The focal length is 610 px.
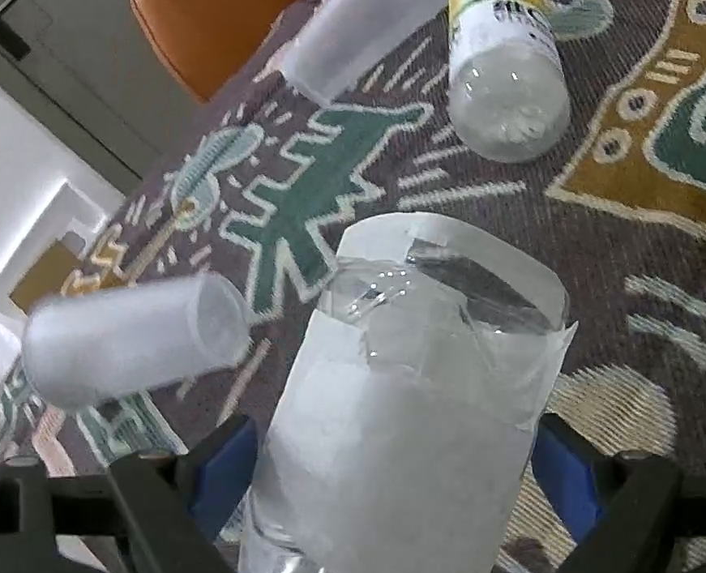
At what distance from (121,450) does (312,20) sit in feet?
1.106

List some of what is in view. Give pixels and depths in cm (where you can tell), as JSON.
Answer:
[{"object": "clear plastic bottle", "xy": [503, 64]}, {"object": "small frosted cup", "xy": [134, 340], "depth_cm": 33.7}, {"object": "taller frosted cup", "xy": [363, 9], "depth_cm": 40.9}, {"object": "clear glass cup", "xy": [403, 413]}]

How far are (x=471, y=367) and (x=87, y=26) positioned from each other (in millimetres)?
1749

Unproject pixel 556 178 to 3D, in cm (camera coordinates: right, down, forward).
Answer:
(10.1, -5.4, 28.6)

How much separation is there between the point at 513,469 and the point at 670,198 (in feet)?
0.559

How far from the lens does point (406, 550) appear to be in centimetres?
11.8

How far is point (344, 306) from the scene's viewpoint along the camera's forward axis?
133mm

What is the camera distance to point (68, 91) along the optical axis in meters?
1.531

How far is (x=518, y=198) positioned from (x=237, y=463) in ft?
0.710

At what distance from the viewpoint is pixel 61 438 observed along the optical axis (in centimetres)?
43.2

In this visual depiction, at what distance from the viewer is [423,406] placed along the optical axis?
0.123 metres

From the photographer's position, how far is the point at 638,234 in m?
0.238

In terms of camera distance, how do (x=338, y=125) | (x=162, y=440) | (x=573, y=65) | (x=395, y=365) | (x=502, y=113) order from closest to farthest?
1. (x=395, y=365)
2. (x=502, y=113)
3. (x=573, y=65)
4. (x=162, y=440)
5. (x=338, y=125)

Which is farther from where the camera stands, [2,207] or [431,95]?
[2,207]

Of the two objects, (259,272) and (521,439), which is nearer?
(521,439)

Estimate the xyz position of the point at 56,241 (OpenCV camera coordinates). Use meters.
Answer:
(-0.883, -0.132, 1.637)

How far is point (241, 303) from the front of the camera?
0.360 metres

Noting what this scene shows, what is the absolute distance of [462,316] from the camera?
0.128 m
